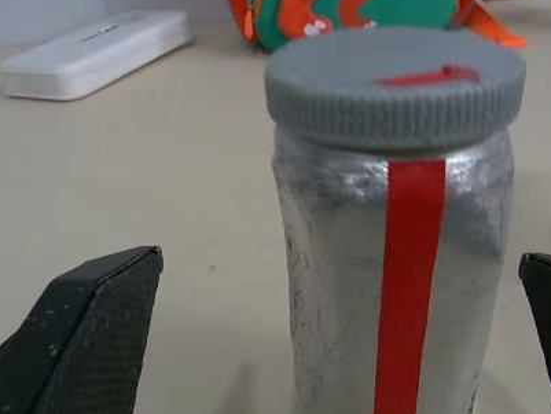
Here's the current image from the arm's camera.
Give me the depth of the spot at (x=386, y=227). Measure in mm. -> 91 mm
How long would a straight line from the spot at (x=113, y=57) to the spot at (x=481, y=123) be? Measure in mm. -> 460 mm
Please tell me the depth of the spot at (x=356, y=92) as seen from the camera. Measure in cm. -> 8.4 cm
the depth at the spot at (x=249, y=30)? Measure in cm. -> 52.0 cm
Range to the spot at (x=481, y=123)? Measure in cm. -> 8.6 cm
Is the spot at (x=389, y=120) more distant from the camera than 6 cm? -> Yes
